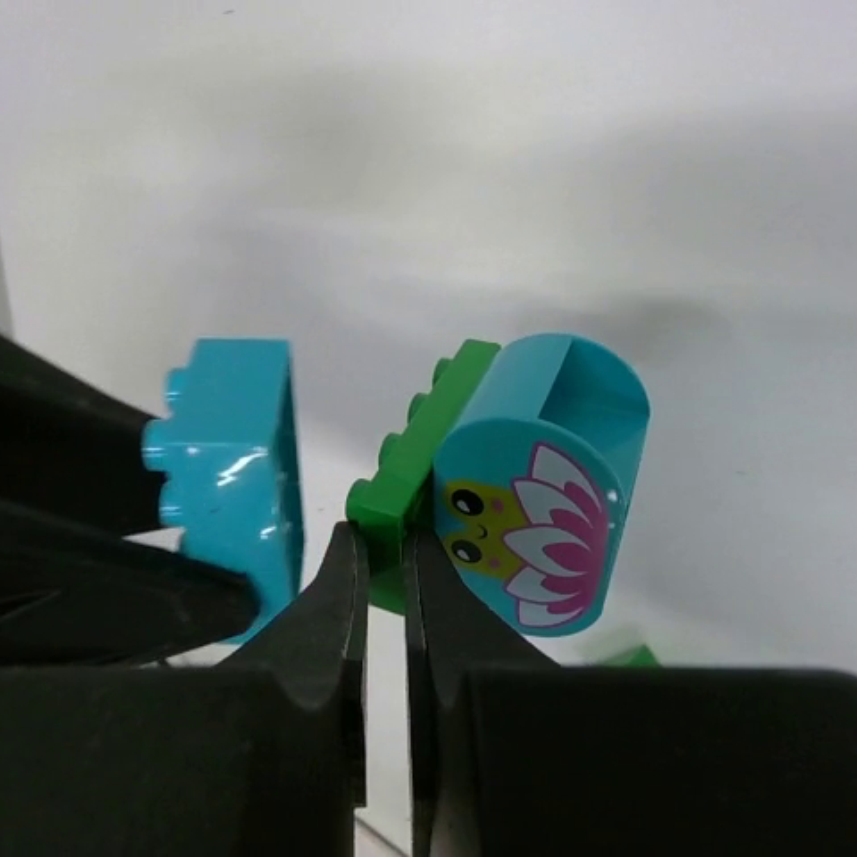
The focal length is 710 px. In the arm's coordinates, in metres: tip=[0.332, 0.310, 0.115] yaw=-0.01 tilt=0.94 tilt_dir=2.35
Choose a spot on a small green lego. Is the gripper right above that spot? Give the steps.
Small green lego: pixel (386, 504)
Going straight down, the gripper lands at: (648, 433)
Offset right in the image: about 0.010 m (measured in the arm's xy plane; from this camera angle, the point appears left of the landing spot)
Offset up in the image: about 0.013 m (measured in the arm's xy plane; from this camera angle, the point appears below the landing spot)
Image right, in the arm's axes = (cos(yaw), sin(yaw)) = (cos(-0.01), sin(-0.01)) = (1.000, -0.010)
Image up, in the arm's axes = (-sin(yaw), cos(yaw)) = (0.010, 1.000)
Move = offset right * image right + offset up * image up = 0.010 * (1.000, -0.010) + 0.013 * (0.010, 1.000) = (0.010, 0.013) m
New position = tip + move = (0.332, 0.310) + (0.010, 0.013) = (0.342, 0.323) m
Distance to move = sqrt(0.010^2 + 0.013^2) = 0.016 m
Lined up (within 0.02 m)? 0.016 < 0.02, so yes
